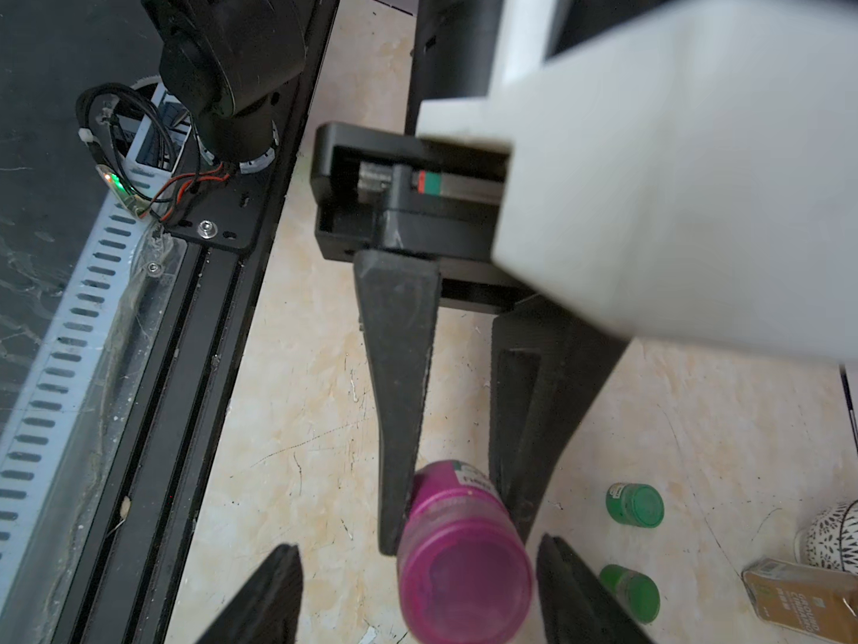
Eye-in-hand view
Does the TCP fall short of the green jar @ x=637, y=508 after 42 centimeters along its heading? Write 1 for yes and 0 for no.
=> 0
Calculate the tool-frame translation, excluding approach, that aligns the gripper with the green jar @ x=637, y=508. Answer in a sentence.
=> The in-plane displacement from the gripper axis to the green jar @ x=637, y=508 amounts to 18.7 centimeters right and 18.6 centimeters down.
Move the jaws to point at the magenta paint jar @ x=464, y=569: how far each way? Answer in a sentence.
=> Adjust 1.1 centimeters right and 0.1 centimeters down.
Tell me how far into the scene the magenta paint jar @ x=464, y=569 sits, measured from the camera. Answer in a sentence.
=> The camera is 9.5 centimeters from the magenta paint jar @ x=464, y=569.
